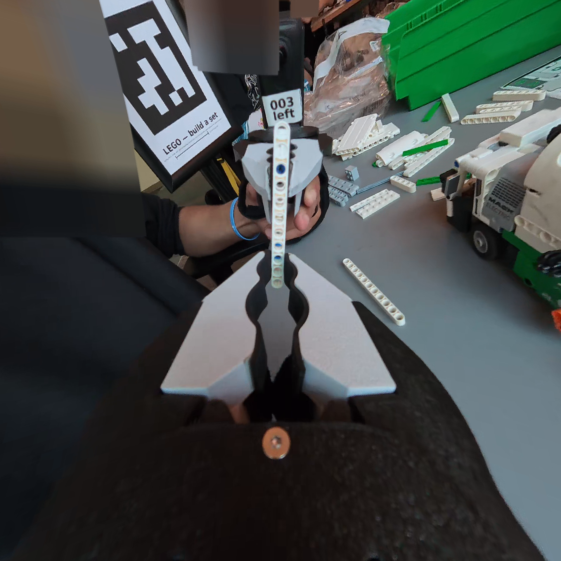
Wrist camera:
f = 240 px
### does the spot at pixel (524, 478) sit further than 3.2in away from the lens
Yep

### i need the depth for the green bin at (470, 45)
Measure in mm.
Approximately 315mm

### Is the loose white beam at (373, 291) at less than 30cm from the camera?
Yep

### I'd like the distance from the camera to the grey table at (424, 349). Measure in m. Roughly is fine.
Approximately 0.17m

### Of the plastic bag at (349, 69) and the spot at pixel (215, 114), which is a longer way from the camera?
The spot at pixel (215, 114)

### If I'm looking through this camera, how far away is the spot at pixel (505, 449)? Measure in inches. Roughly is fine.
Approximately 5in

